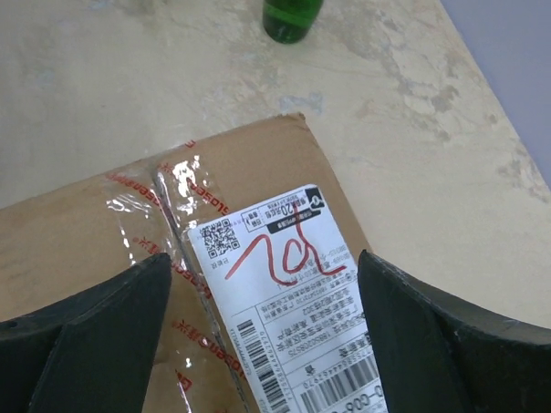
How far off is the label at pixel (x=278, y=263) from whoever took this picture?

18.8 centimetres.

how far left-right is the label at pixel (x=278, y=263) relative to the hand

Right: 0.8 centimetres.

